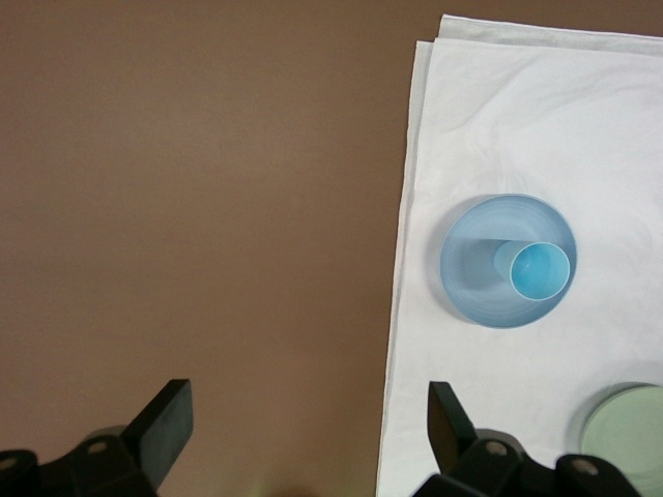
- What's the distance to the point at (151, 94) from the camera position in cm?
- 57.5 cm
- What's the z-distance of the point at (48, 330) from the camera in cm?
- 64.1 cm
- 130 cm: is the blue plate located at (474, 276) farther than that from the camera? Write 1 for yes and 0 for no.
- 0
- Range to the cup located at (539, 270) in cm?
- 53.8 cm
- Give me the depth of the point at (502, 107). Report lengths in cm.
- 56.0 cm
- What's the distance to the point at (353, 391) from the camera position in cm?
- 64.2 cm
